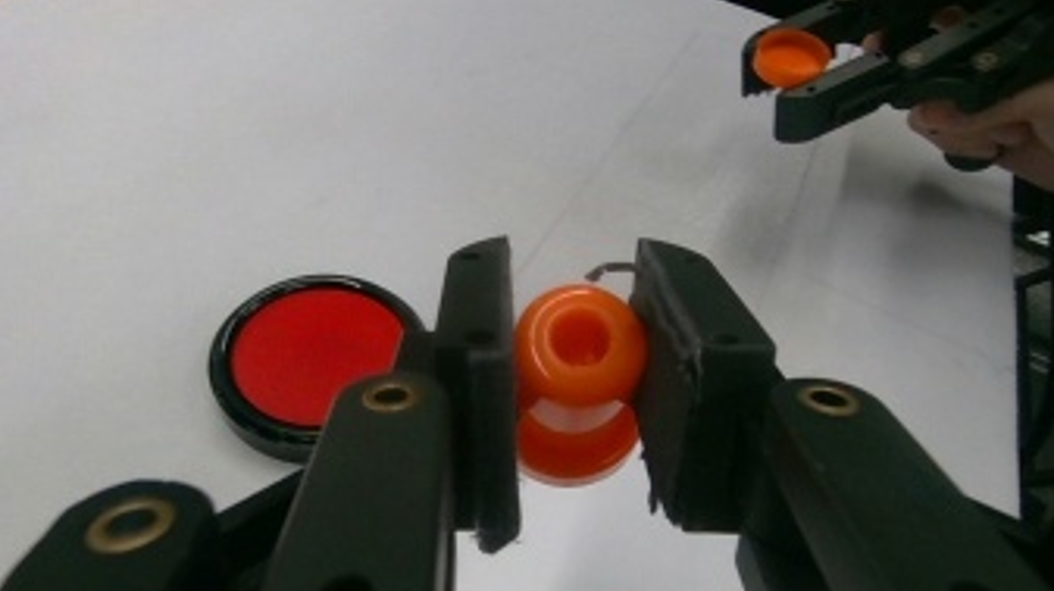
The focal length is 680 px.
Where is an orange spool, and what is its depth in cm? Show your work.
Pixel: (577, 326)
Edges: (581, 286), (581, 483)
Size in the image = 483 − 286 = 197 px
True size ≈ 3.0 cm
Depth = focal length × true size ÷ size in the image = 680 × 3.0 ÷ 197 = 10.4 cm
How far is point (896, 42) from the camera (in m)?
0.280
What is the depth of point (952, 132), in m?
0.286
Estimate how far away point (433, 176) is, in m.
0.298
